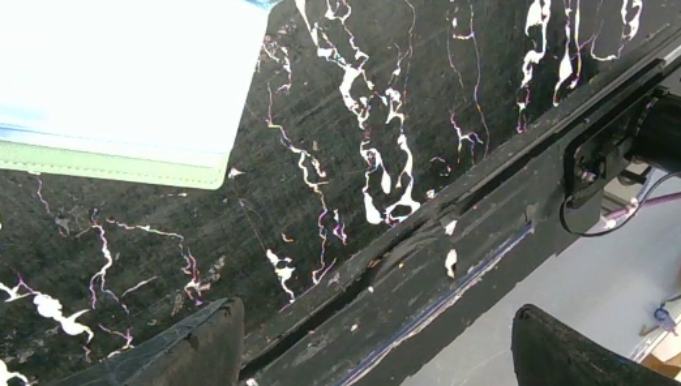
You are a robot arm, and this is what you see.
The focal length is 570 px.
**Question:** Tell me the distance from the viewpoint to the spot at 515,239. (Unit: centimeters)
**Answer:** 45.3

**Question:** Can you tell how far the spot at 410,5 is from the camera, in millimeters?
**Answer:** 292

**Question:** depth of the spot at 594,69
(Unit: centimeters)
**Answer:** 41.6

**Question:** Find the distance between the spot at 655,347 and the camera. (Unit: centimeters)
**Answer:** 86.3

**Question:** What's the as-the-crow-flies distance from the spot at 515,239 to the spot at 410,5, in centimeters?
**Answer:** 23.5

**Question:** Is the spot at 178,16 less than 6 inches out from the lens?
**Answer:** no

